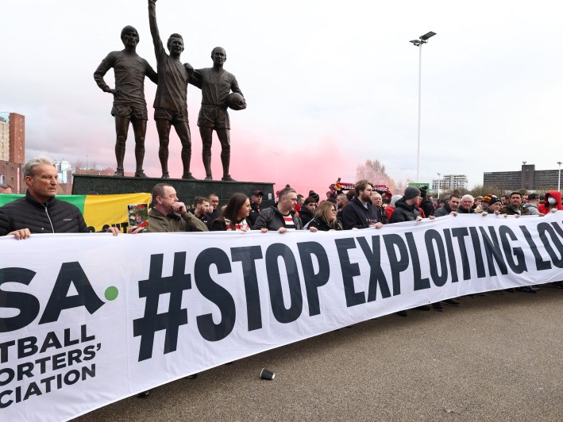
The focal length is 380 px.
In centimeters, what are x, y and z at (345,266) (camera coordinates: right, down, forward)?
(67, 59, 409)

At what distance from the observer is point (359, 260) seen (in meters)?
4.22

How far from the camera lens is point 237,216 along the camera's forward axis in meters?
4.36

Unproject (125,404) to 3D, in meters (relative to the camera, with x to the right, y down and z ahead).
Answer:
(-1.12, 1.39, 2.68)

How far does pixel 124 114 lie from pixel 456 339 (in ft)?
23.0

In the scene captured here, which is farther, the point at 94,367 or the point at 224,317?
the point at 224,317

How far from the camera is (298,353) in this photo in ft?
11.9

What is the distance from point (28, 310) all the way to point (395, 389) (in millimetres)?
2594

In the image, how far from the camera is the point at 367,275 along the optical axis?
4241 mm

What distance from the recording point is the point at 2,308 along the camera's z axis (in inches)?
83.0

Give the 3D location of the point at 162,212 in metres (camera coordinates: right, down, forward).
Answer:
(-1.13, 0.02, 3.60)

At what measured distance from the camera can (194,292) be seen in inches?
117

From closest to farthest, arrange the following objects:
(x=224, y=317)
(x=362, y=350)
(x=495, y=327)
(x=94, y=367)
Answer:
1. (x=94, y=367)
2. (x=224, y=317)
3. (x=362, y=350)
4. (x=495, y=327)

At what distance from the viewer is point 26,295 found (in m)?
2.21

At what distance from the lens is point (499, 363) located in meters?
3.46

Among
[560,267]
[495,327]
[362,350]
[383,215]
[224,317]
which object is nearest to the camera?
[224,317]

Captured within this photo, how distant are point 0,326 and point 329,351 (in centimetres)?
270

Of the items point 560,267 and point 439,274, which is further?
point 560,267

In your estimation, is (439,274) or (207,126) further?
(207,126)

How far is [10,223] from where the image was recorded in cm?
250

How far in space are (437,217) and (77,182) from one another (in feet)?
20.7

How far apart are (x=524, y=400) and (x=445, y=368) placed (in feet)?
2.01

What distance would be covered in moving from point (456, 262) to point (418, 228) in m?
0.74
